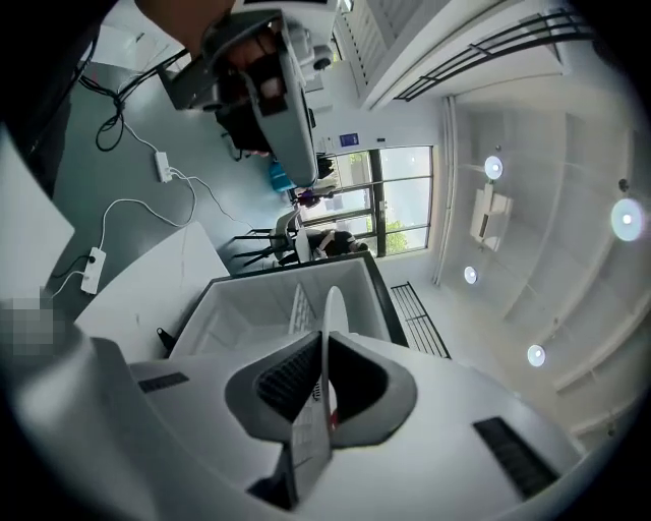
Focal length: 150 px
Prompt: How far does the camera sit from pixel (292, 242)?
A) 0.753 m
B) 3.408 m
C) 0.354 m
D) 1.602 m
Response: D

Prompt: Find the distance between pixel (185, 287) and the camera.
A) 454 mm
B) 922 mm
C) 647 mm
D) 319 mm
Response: D

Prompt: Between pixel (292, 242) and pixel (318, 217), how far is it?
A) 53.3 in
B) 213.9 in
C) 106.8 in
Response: C

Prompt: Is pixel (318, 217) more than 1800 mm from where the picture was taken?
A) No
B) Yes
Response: B

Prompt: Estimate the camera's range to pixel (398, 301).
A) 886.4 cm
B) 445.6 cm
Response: B

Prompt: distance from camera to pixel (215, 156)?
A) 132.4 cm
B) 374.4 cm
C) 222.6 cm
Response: A

